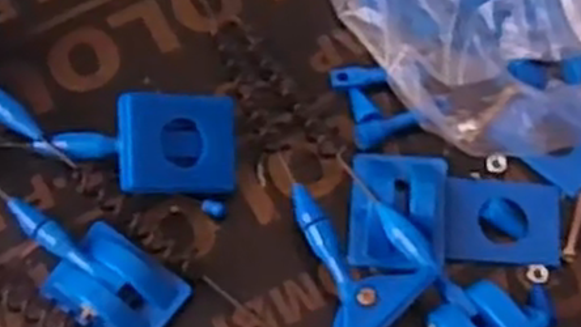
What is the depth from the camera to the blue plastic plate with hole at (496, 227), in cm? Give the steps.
Opposite edges: (445, 222), (561, 222)
Physical span across the view ~ 4.2 cm
Span in pixels = 561 - 445 = 116 px
Focal length ~ 990 px
Depth = focal length * physical span / span in pixels = 990 * 4.2 / 116 = 35.8 cm
